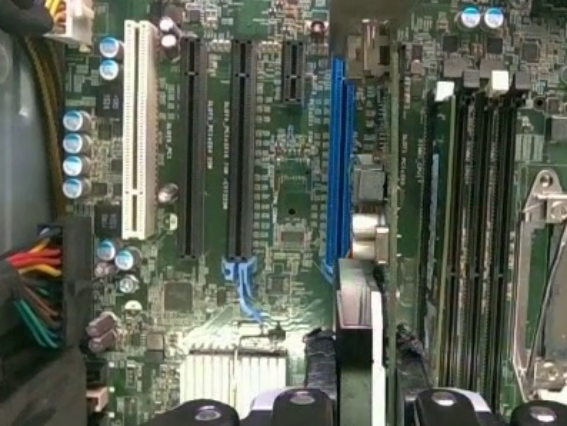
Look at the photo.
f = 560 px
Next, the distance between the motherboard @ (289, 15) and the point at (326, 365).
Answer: 150 millimetres
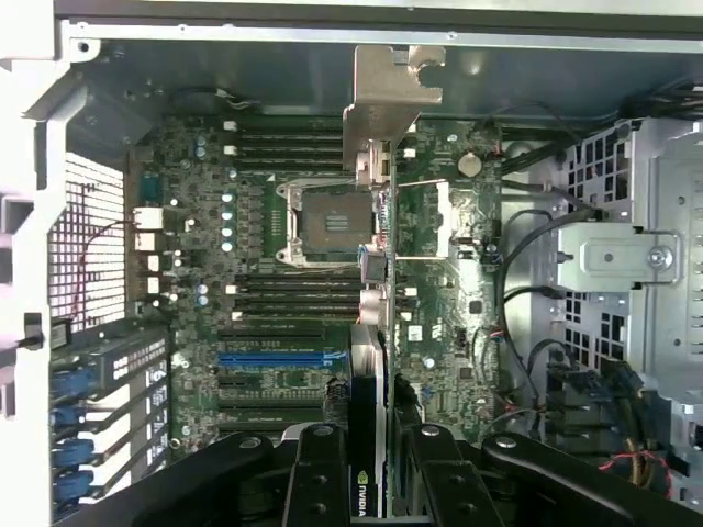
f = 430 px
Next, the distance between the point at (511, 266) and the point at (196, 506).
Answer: 349 millimetres
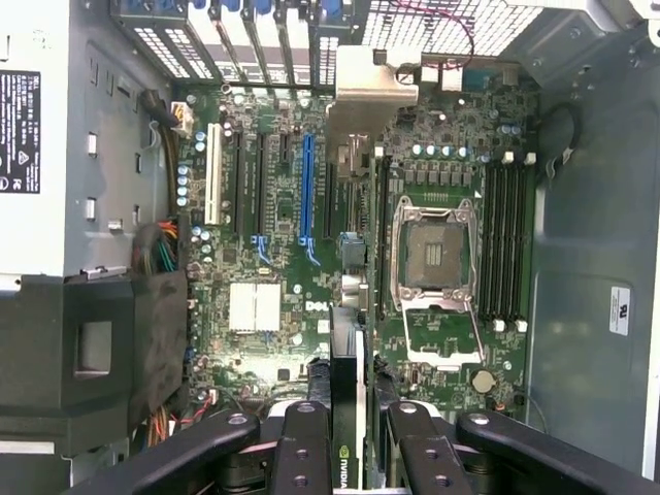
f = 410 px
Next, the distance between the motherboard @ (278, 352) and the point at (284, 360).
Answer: 9 millimetres
